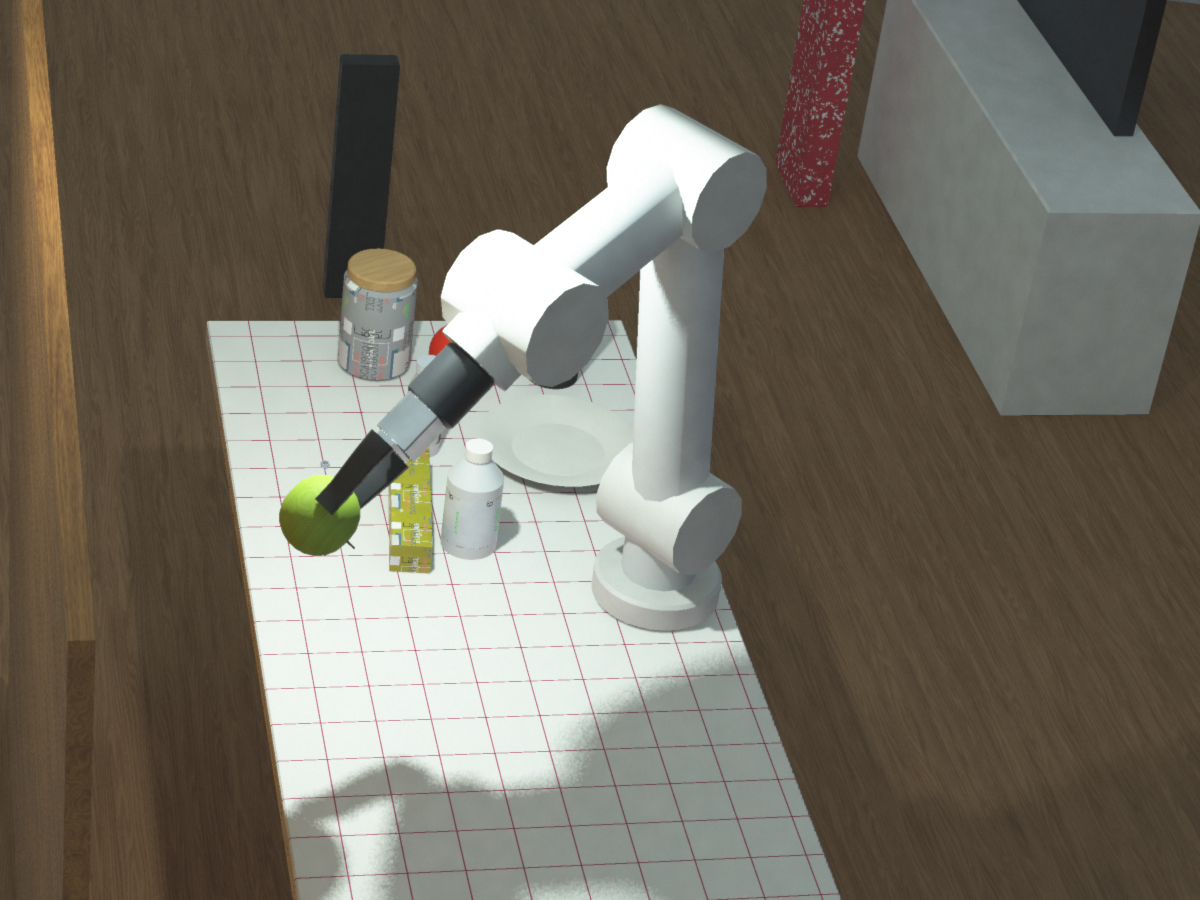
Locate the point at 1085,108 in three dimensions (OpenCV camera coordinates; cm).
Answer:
(82.5, -58.0, 485.2)

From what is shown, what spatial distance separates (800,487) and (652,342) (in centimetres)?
160.1

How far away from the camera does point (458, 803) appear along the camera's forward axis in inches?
111.86

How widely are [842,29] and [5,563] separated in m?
1.853

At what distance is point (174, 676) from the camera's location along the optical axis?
3927mm

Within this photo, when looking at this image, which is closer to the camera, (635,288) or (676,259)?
(676,259)

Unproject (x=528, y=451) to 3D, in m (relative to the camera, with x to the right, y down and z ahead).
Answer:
(-0.084, 0.002, 3.371)

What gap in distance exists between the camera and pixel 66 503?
7.222 ft

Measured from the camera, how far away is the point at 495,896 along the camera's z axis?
8.976 ft

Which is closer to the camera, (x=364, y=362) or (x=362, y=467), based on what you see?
(x=362, y=467)

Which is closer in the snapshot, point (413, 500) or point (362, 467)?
point (362, 467)

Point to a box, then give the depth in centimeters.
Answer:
[411,518], 317.2 centimeters

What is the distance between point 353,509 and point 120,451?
1.769 m

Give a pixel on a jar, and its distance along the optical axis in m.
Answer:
(377, 315), 3.407 m

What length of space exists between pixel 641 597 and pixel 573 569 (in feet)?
0.388

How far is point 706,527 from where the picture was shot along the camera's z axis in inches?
120.81

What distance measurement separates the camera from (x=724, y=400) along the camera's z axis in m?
4.685

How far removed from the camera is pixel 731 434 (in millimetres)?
4602

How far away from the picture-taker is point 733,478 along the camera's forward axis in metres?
4.497
